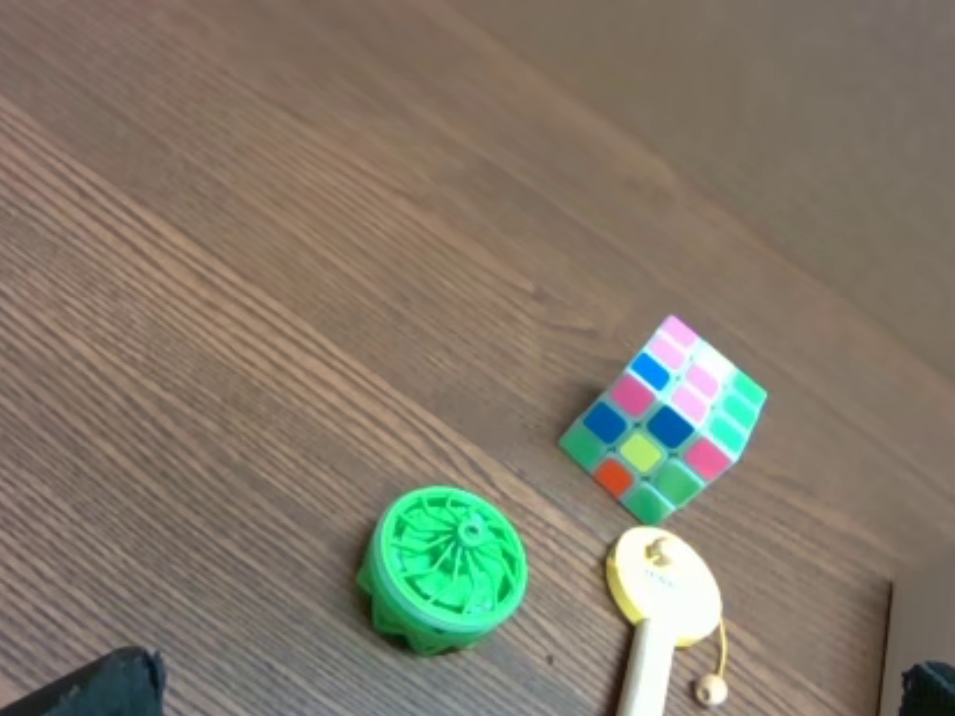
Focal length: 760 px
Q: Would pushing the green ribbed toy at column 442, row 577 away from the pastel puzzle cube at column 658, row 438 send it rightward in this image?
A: No.
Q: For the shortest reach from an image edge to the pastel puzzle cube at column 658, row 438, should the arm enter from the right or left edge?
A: Right.
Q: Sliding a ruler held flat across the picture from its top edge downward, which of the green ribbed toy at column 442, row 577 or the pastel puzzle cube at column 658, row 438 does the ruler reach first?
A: The pastel puzzle cube.
